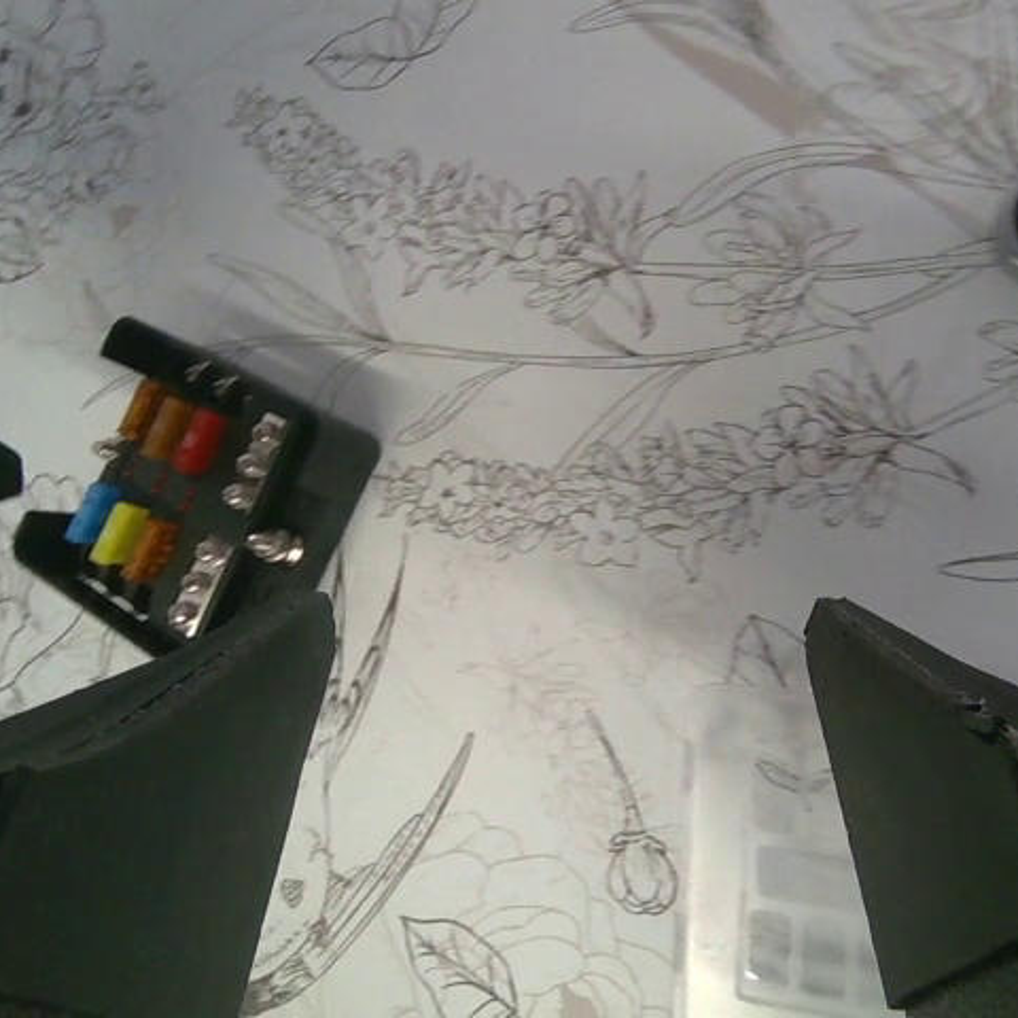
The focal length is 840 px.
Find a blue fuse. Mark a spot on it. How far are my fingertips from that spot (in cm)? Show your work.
Where the fingertips would meet: pixel (549, 615), depth ≈ 14.9 cm
Blue fuse: pixel (88, 524), depth ≈ 25.1 cm
Ahead = object depth − fingertip depth = 25.1 − 14.9 = 10.2 cm
Right of the fingertips ≈ -14.4 cm
Down from the fingertips ≈ -1.5 cm
Distance = √(ahead² + right² + down²) = √(10.2² + (-14.4)² + (-1.5)²) = 17.7 cm
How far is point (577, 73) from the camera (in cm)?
25.8
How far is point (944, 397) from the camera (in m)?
0.215
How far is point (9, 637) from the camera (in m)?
0.299
